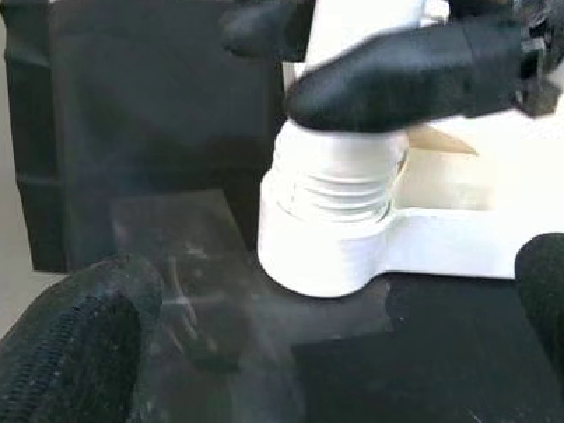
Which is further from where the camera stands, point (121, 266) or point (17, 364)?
point (121, 266)

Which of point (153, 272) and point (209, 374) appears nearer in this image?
point (153, 272)

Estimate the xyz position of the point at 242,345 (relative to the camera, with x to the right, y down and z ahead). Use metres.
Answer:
(-0.014, 0.051, 0.218)

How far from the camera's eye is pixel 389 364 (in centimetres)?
22.0

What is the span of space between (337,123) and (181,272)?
0.394 feet

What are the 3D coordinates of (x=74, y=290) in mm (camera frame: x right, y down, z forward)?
(-28, 11, 80)

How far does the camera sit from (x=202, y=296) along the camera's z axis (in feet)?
0.770

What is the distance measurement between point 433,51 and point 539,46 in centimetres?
3.5

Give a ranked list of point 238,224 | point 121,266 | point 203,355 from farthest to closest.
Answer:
point 238,224 > point 203,355 > point 121,266

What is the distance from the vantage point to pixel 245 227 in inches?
10.71

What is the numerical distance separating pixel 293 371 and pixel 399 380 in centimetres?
4.0

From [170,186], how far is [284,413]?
0.442ft

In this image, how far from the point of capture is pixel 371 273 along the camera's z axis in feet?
0.801

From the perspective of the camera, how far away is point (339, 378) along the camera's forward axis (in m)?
0.211

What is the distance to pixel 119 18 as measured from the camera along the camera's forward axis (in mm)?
435

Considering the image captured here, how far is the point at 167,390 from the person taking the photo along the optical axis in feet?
0.649

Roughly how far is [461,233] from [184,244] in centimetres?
12.1

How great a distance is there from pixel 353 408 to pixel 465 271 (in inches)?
3.48

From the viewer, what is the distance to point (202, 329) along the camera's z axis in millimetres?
221

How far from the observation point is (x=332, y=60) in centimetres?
14.9

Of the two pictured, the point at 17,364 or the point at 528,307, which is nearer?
the point at 17,364

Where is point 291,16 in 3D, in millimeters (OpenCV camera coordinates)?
(4, -69, 201)

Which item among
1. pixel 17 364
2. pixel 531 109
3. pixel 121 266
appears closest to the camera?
pixel 17 364
